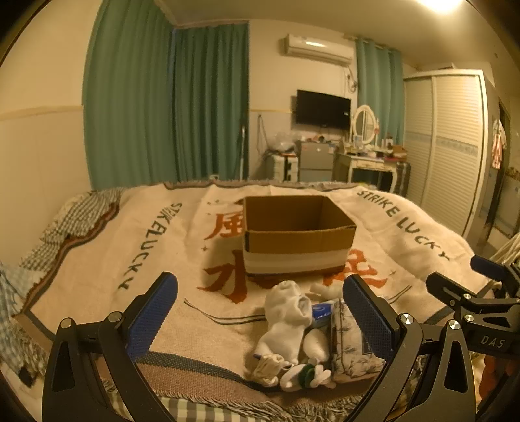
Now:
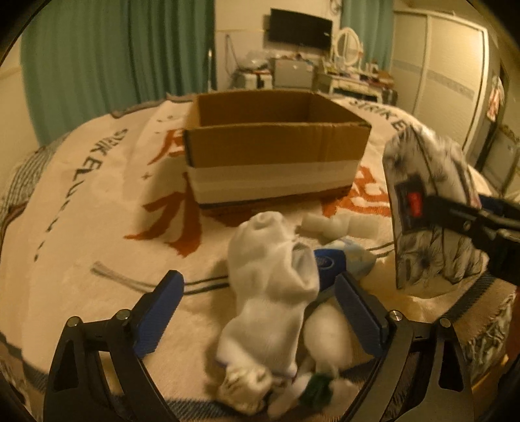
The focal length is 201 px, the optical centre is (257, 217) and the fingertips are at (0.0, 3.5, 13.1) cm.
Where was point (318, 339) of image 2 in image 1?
[310, 345]
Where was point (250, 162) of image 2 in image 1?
[280, 252]
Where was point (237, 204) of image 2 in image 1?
[270, 275]
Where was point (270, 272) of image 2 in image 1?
[286, 310]
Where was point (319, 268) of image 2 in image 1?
[314, 309]
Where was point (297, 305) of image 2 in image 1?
[299, 326]
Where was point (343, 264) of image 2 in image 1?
[329, 309]
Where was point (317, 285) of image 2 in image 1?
[310, 316]
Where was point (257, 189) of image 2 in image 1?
[283, 267]
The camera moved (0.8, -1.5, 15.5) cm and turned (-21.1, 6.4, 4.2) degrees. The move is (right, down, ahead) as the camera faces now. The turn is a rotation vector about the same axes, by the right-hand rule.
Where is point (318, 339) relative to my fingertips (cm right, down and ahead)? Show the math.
In image 1: (310, 345)
Lens distortion: too large to triangulate
Estimated depth ≈ 12.1 cm
Right of the camera ≈ 4.4 cm
Down from the camera ≈ 8.8 cm
From the fingertips = (right, down, depth) − fingertips = (4.4, 8.8, 12.1) − (0.0, 3.5, 13.1) = (4.4, 5.3, -1.0) cm
Is that point where the fingertips would close? no
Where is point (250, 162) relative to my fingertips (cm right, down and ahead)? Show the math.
In image 1: (280, 252)
Lens distortion: too large to triangulate
Estimated depth ≈ 19.3 cm
Right of the camera ≈ -0.8 cm
Down from the camera ≈ -5.5 cm
From the fingertips = (right, down, depth) − fingertips = (-0.8, -5.5, 19.3) − (0.0, 3.5, 13.1) = (-0.8, -9.0, 6.2) cm
Is that point where the fingertips would close? no
